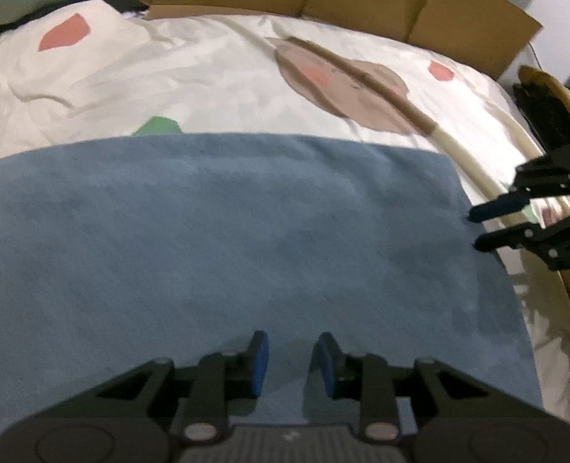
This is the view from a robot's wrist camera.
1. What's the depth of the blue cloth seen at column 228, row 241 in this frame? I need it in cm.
It's 16.9cm away.
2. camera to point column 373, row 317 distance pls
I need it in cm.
I'd estimate 16.3cm.
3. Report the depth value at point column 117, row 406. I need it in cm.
Approximately 5.9cm.
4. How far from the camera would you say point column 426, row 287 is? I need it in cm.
I'd say 18.0cm.
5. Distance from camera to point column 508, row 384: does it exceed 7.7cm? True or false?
True.
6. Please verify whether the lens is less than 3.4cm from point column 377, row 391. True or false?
False.
